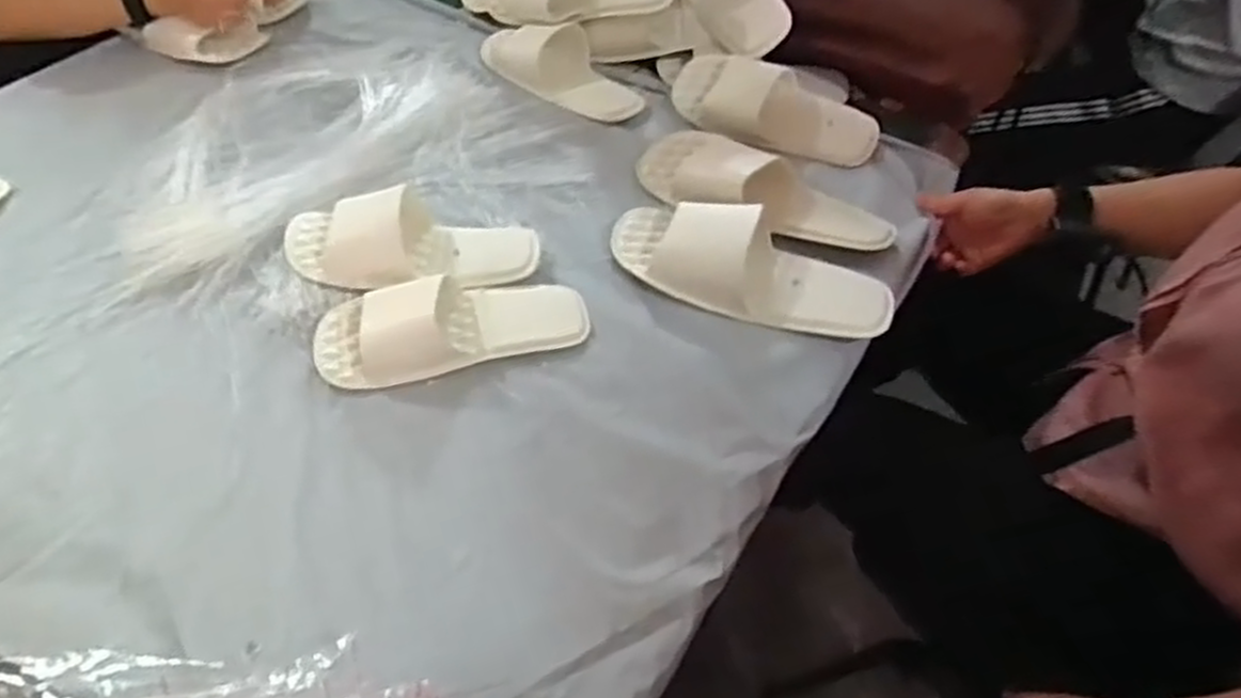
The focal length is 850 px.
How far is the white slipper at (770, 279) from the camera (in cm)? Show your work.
Opposite edges: (612, 230), (895, 301)
True size parallel to the image plane ≈ 27.2 cm
Size in pixels = √((895 − 612)² + (301 − 230)²) = 292 px
Depth = focal length × true size ÷ size in pixels = 850 × 27.2 ÷ 292 = 79.2 cm
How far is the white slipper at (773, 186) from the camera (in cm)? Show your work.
Opposite edges: (637, 160), (897, 232)
True size parallel to the image plane ≈ 27.4 cm
Size in pixels = √((897 − 637)² + (232 − 160)²) = 270 px
Depth = focal length × true size ÷ size in pixels = 850 × 27.4 ÷ 270 = 86.3 cm
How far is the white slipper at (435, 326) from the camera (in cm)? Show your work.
Opposite edges: (313, 354), (581, 295)
True size parallel to the image plane ≈ 23.7 cm
Size in pixels = √((581 − 313)² + (354 − 295)²) = 274 px
Depth = focal length × true size ÷ size in pixels = 850 × 23.7 ÷ 274 = 73.5 cm
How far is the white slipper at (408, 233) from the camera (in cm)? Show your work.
Opposite edges: (282, 241), (539, 236)
True size parallel to the image plane ≈ 23.7 cm
Size in pixels = √((539 − 282)² + (241 − 236)²) = 257 px
Depth = focal length × true size ÷ size in pixels = 850 × 23.7 ÷ 257 = 78.4 cm
